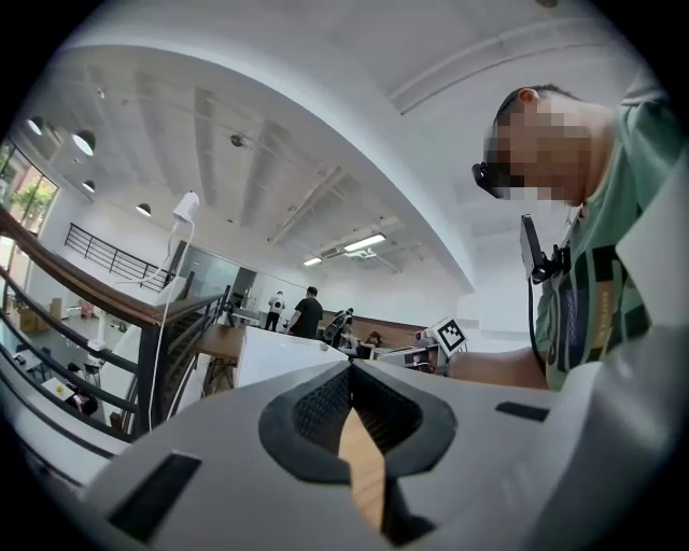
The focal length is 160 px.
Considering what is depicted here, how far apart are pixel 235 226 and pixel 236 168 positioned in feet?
10.030

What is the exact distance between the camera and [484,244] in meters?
2.596

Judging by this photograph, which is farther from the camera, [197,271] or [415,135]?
[197,271]

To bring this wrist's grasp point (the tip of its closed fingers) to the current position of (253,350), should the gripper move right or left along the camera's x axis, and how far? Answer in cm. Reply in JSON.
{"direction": "left", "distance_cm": 33.3}

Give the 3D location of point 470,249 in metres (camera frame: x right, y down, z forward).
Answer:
(2.180, -0.511, 2.430)

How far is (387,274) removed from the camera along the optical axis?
4.608 metres

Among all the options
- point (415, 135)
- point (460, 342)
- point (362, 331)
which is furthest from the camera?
point (362, 331)

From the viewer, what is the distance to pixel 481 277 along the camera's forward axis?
8.369 ft

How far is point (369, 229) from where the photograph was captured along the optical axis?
3.696 m

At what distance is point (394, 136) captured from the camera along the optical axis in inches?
46.44

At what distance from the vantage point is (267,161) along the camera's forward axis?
2.584m

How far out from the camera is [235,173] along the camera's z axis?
10.048 feet

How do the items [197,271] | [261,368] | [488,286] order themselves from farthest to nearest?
[197,271], [488,286], [261,368]

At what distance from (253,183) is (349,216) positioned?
2.443 m

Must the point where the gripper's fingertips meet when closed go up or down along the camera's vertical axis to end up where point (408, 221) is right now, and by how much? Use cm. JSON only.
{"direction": "up", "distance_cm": 56.9}

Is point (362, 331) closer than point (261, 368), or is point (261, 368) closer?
point (261, 368)

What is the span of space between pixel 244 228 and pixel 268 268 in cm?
184.3

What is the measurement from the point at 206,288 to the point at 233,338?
249.81 inches

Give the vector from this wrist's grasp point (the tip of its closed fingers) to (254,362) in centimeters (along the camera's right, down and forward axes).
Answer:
(-33.3, 24.4, 38.2)

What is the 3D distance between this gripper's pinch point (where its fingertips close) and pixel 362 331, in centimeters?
485.6

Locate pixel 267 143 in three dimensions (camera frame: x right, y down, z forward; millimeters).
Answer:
(-1387, -2360, 2196)

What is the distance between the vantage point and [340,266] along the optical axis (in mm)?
6318

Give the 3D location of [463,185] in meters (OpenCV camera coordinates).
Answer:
(1.772, -1.411, 1.962)

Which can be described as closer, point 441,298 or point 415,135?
point 415,135

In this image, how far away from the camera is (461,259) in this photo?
1.922m

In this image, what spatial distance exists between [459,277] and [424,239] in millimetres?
1117

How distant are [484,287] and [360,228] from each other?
298.2cm
